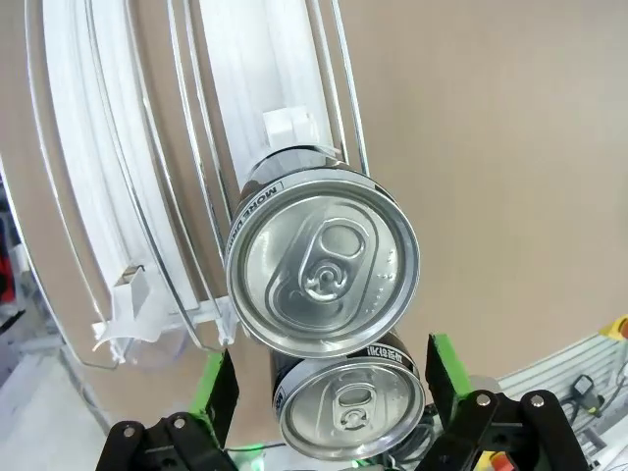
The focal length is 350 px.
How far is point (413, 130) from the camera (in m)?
0.231
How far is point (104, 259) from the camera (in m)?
0.225
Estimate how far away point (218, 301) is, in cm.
25.2
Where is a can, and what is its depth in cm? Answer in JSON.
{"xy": [324, 247], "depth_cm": 9.4}
